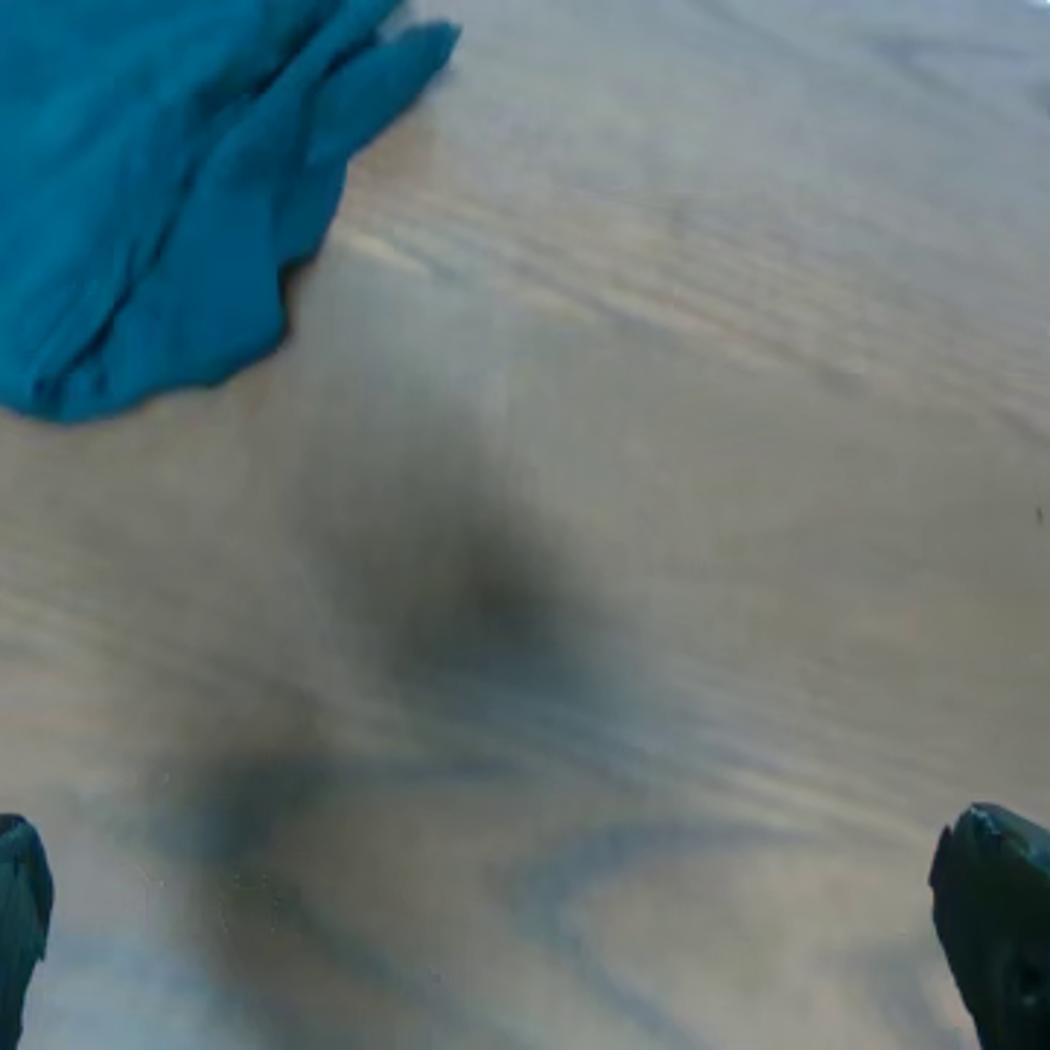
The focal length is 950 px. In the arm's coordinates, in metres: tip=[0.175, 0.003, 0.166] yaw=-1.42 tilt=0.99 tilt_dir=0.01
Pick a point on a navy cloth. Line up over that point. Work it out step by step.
Navy cloth: pixel (30, 173)
Where the gripper would land: (344, 987)
Error right in the image ≈ -0.128 m
Error up in the image ≈ 0.238 m
Image right, in the arm's axes = (cos(yaw), sin(yaw)) = (cos(-1.42), sin(-1.42)) = (0.150, -0.989)
Image up, in the arm's axes = (-sin(yaw), cos(yaw)) = (0.989, 0.150)
Move = error right × image right + error up × image up = -0.128 × (0.150, -0.989) + 0.238 × (0.989, 0.150) = (0.216, 0.162) m
Target = tip + move = (0.175, 0.003) + (0.216, 0.162) = (0.391, 0.165) m
Length of the move = √(0.216² + 0.162²) = 0.270 m
Lined up already (within 0.02 m)? 0.270 ≥ 0.02, so no
